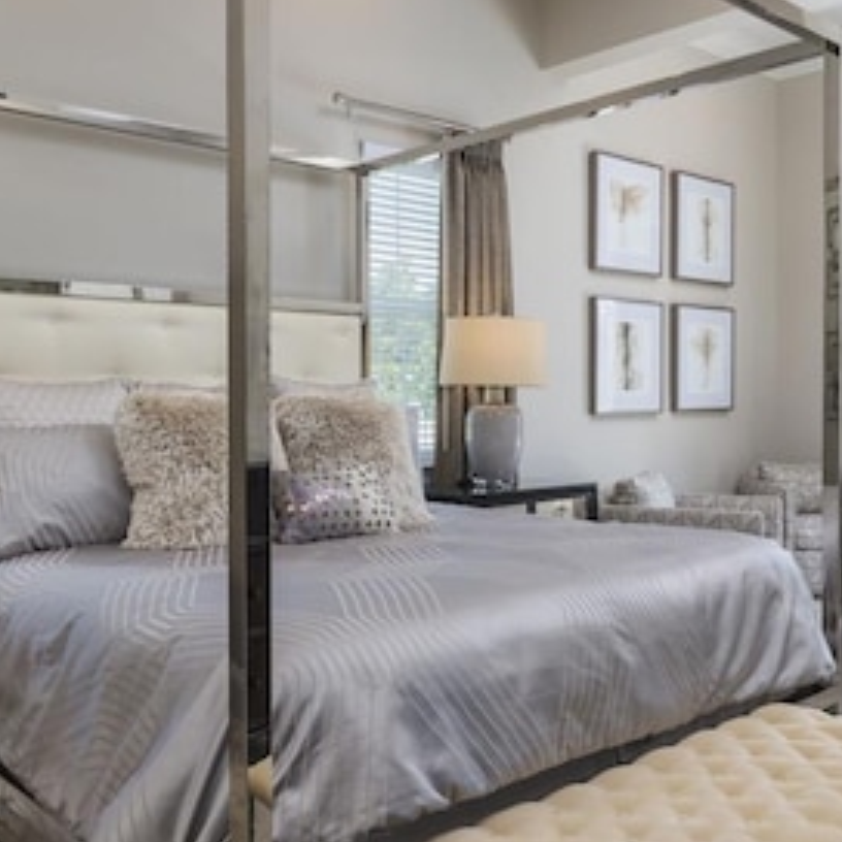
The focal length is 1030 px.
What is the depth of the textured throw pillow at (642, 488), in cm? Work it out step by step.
Edges: (609, 497), (674, 497)
Real size ≈ 33.3 cm
Apparent size = 674 - 609 = 65 px
Distance from the camera = focal length · real size / apparent size = 1030 · 33.3 / 65 = 527.7 cm
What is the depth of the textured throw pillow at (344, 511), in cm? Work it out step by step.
Edges: (276, 525), (396, 511)
Real size ≈ 34.2 cm
Apparent size = √((396 - 276)² + (525 - 511)²) = 121 px
Distance from the camera = focal length · real size / apparent size = 1030 · 34.2 / 121 = 291.1 cm
